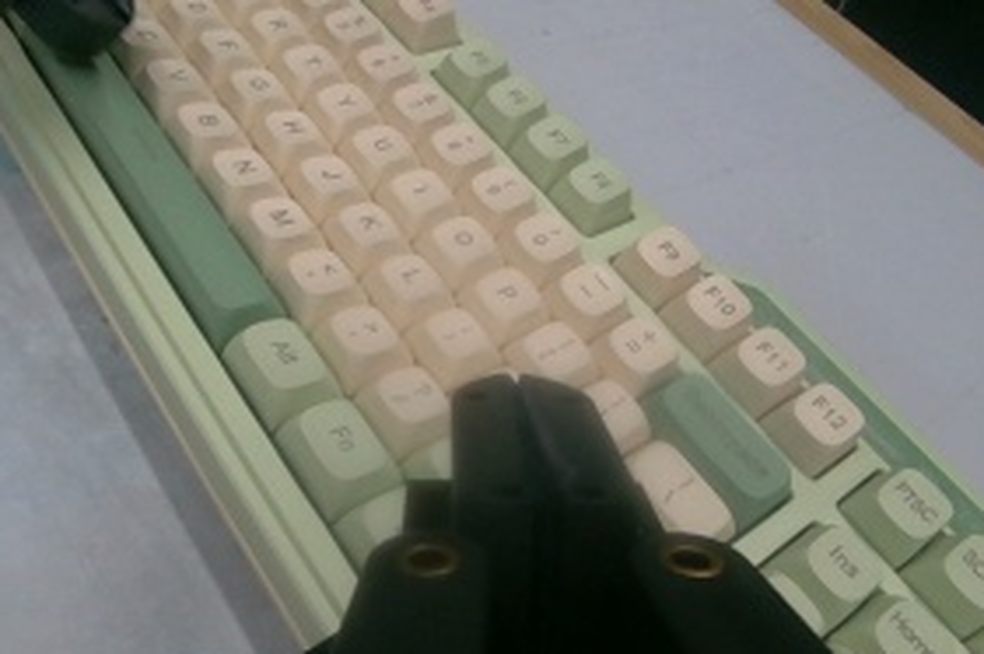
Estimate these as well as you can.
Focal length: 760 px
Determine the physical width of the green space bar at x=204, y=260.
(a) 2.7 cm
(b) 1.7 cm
b
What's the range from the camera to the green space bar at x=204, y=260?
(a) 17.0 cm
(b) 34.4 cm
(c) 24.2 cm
a
